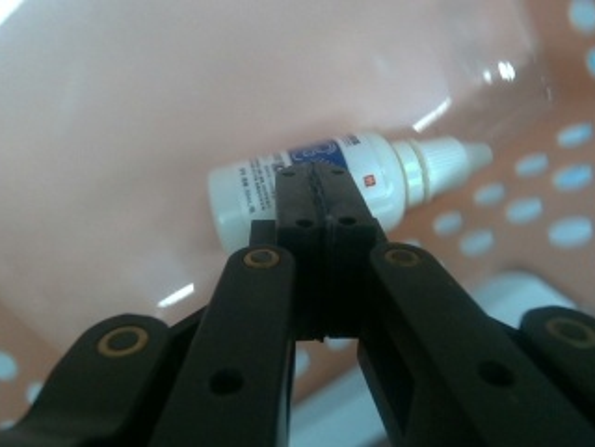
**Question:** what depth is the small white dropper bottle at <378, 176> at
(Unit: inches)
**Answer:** 4.4 in

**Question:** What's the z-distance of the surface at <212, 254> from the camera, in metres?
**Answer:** 0.140 m

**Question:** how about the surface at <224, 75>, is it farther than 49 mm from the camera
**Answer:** yes

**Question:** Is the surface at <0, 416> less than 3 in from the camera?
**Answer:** no

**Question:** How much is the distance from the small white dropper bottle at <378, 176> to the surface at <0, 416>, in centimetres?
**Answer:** 12.6 cm

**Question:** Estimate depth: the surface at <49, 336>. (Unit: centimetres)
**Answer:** 13.8 cm

